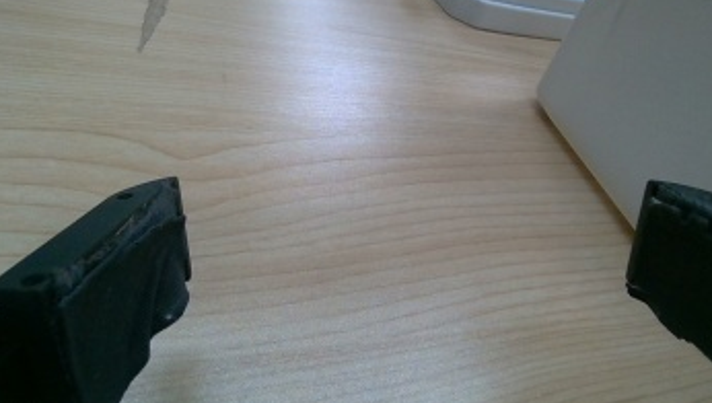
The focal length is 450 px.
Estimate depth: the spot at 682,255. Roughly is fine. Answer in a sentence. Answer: I'd say 75 mm.
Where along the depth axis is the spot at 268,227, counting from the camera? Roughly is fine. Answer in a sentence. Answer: Its depth is about 137 mm.
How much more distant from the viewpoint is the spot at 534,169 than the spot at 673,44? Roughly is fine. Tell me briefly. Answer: By about 39 mm.
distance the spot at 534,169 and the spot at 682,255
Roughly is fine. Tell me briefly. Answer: Straight line: 123 mm.
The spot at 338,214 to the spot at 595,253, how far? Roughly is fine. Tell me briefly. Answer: Somewhere around 98 mm.
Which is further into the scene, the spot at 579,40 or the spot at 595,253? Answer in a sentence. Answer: It's the spot at 579,40.
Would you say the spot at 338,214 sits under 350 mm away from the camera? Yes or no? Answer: Yes
